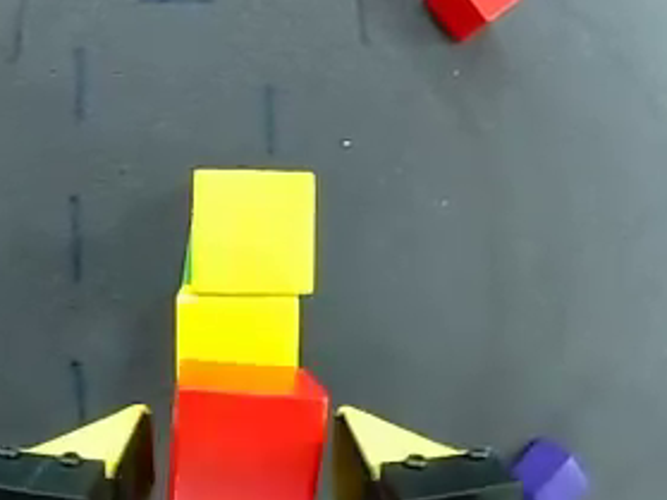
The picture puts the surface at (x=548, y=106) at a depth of 25.4 cm.
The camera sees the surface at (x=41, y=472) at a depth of 6.6 cm.
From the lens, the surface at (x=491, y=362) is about 24.1 cm away.
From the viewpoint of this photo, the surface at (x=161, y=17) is 19.9 cm away.
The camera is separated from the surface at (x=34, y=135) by 18.3 cm.
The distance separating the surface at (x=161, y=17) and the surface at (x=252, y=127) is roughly 6.6 cm.
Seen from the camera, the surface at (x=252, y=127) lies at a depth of 20.9 cm.
